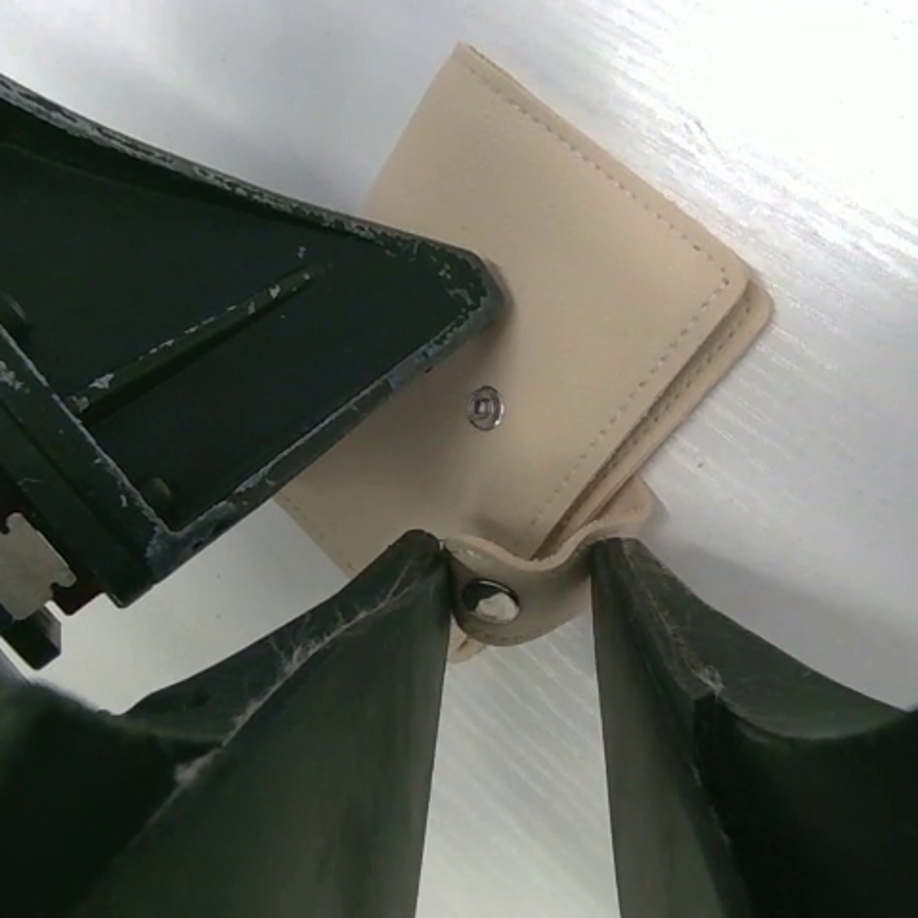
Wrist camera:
### Is the target, the tan wallet at x=637, y=316, left or right of where the fingers are? Tell me briefly.
Looks like right.

